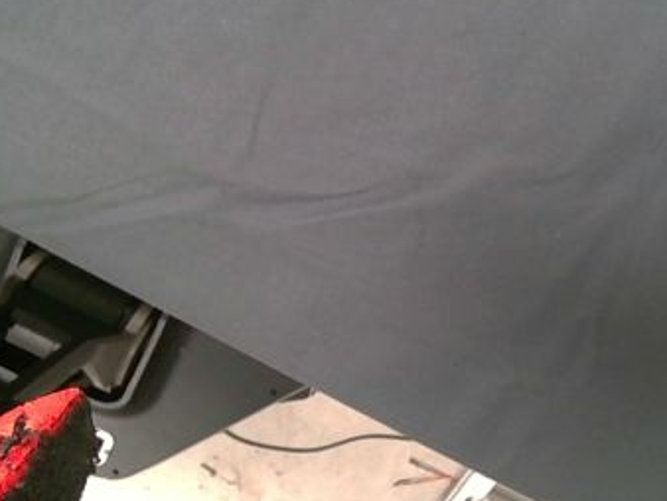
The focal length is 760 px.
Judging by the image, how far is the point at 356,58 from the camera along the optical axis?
0.967 feet

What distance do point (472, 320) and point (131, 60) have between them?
0.179 metres

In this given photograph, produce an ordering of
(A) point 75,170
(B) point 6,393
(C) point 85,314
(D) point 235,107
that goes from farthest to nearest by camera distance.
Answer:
1. (C) point 85,314
2. (B) point 6,393
3. (A) point 75,170
4. (D) point 235,107

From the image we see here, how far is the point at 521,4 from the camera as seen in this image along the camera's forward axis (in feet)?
0.910

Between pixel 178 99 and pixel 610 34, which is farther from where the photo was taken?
pixel 178 99

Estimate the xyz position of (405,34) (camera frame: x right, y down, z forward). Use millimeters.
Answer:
(28, -84, 289)

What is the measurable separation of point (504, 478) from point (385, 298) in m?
0.107

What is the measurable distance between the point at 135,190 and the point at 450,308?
0.475 feet

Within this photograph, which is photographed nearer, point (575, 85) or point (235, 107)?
point (575, 85)

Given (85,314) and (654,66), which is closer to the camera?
(654,66)

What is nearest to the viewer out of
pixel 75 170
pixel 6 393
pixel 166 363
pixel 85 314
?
pixel 75 170

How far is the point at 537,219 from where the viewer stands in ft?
1.013

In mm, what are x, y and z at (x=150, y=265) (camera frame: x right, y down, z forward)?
(-80, 6, 343)

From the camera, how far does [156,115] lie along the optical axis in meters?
0.316

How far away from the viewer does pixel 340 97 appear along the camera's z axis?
0.302 m

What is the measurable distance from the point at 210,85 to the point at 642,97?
171 mm

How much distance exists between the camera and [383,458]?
138.3 cm

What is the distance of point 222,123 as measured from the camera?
0.313 m

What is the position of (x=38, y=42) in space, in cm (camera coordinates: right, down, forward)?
(-11.8, -8.4, 31.0)

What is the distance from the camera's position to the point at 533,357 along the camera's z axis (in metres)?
0.332

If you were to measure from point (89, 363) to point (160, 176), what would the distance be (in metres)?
0.644

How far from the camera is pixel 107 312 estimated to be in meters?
0.926

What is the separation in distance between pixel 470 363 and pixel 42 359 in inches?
22.72
